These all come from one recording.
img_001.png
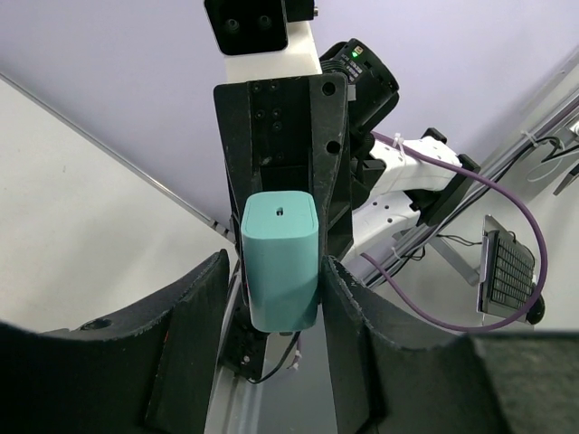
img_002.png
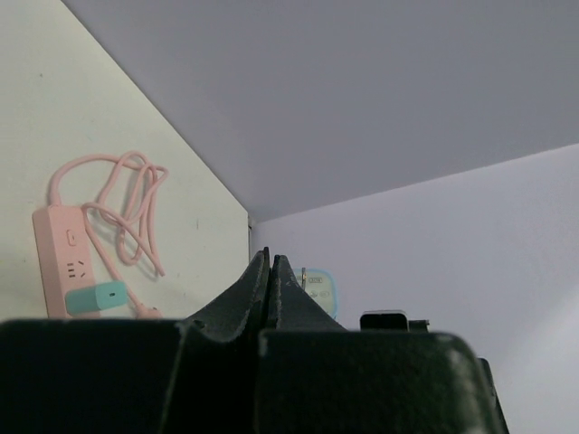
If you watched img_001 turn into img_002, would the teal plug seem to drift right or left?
left
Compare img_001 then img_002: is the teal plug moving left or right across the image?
left
